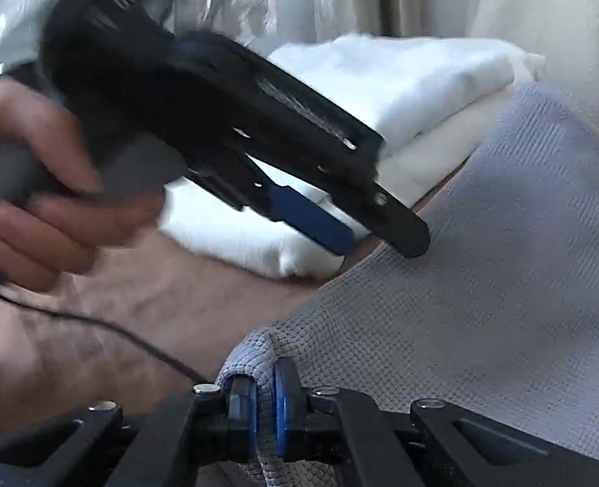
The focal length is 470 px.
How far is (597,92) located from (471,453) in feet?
2.540

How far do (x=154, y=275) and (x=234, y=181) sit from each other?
152 mm

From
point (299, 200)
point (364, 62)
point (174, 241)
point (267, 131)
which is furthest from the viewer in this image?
point (364, 62)

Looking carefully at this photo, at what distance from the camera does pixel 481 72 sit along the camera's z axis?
0.411 meters

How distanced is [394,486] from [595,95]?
79.2 cm

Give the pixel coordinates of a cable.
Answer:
[116,329]

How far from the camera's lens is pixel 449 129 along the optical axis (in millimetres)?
389

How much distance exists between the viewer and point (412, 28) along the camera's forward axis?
3.924 feet

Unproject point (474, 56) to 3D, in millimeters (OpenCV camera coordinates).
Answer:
(178, -186, 433)

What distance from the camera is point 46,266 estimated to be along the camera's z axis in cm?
15.5

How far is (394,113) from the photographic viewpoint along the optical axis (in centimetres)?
34.7

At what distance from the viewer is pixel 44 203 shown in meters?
0.151

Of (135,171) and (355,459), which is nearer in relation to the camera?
(355,459)

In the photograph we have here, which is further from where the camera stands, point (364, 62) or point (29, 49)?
point (29, 49)

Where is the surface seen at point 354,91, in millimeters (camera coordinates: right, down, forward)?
(49, -129, 394)

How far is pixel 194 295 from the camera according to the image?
0.305 metres

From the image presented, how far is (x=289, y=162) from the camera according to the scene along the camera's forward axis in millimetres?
163

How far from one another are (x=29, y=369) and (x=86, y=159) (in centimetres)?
17.1

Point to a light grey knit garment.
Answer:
(514, 266)
